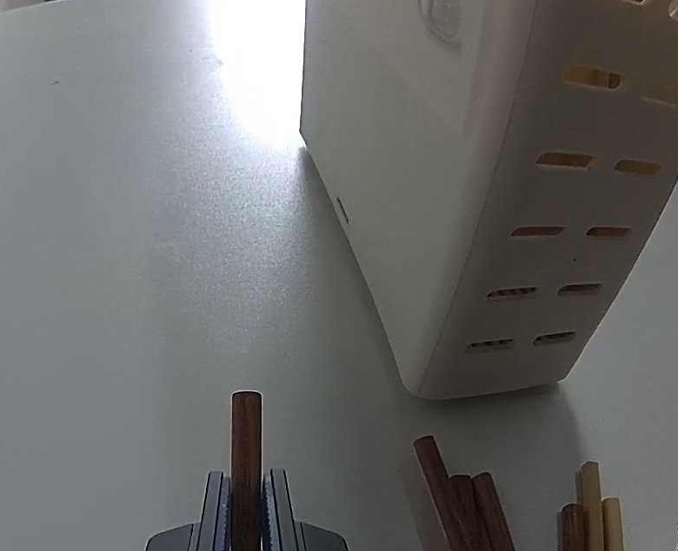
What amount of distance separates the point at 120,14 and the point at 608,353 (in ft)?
1.909

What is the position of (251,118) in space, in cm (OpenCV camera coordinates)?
(-5.4, -10.4, 33.9)

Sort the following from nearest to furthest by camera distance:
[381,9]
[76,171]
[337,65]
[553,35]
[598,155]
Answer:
[553,35]
[598,155]
[381,9]
[337,65]
[76,171]

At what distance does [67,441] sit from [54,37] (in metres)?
0.487

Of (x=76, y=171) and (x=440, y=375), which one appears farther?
(x=76, y=171)

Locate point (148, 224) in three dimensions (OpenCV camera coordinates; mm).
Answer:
(-91, -26, 248)

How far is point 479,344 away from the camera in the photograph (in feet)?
0.566

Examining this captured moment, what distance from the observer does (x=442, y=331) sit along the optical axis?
166mm

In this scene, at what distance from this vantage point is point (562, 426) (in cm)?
19.1

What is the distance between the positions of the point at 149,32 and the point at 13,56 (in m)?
0.140

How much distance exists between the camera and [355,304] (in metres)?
0.225

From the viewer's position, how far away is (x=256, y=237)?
0.818 feet

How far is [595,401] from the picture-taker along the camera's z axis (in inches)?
7.95

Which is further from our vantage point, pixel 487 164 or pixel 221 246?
pixel 221 246

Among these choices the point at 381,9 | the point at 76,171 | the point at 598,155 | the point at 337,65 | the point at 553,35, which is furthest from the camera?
the point at 76,171

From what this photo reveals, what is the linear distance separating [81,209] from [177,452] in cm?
15.3

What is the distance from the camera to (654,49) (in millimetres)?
106

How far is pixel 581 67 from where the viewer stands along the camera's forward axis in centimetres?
10.7

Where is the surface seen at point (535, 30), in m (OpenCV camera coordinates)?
(0.044, -0.054, 0.103)

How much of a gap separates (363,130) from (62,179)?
0.579 ft

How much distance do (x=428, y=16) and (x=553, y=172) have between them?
55 mm

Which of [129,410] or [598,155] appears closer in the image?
[598,155]

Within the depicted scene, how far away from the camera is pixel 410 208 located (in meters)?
0.175
